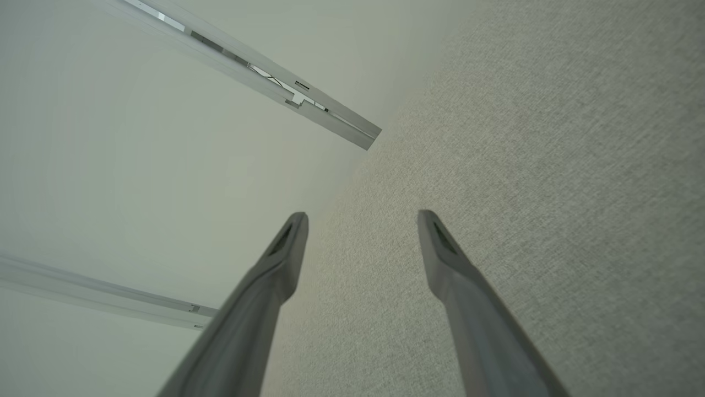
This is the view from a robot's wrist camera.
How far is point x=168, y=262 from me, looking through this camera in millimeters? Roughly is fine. 980 millimetres
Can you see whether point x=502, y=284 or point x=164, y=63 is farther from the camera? point x=164, y=63
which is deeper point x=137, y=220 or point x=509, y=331 point x=137, y=220
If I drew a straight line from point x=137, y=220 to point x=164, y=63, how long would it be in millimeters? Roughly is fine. 526 millimetres
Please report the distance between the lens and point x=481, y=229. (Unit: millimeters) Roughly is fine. 185 millimetres
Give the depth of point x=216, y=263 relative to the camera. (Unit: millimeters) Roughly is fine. 1009 millimetres
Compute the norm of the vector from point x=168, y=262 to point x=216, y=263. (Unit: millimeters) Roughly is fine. 168 millimetres
